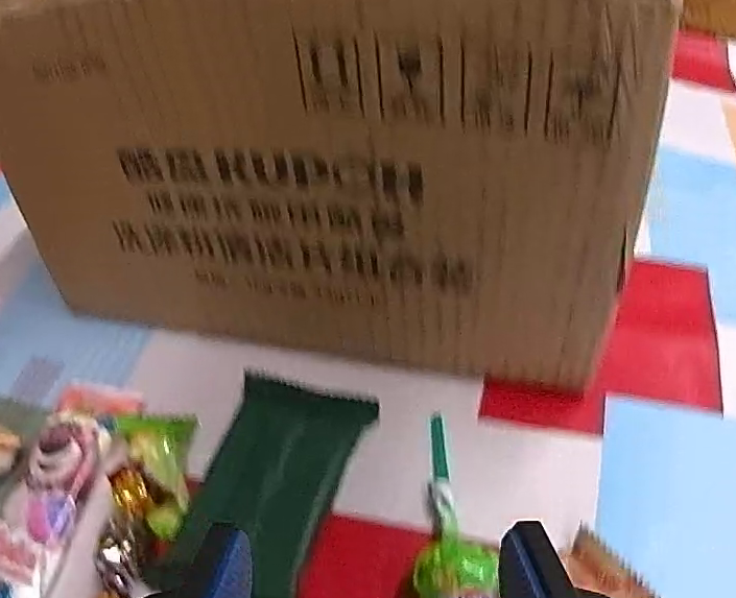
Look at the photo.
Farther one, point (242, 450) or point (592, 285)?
Point (242, 450)
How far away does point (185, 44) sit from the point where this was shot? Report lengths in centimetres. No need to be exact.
16 centimeters
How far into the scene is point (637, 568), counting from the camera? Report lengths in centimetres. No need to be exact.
18 centimeters
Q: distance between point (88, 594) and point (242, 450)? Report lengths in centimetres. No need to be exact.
8 centimeters
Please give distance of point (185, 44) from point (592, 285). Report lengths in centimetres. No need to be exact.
14 centimeters
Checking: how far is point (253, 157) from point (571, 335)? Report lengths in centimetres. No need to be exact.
12 centimeters
